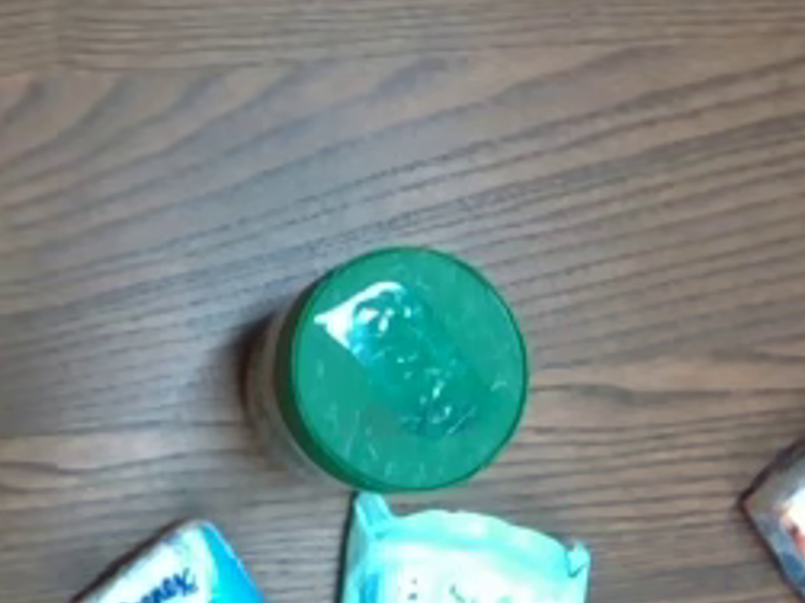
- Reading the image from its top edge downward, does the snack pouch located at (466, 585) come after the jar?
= yes
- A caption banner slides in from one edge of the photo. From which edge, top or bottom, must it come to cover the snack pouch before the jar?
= bottom
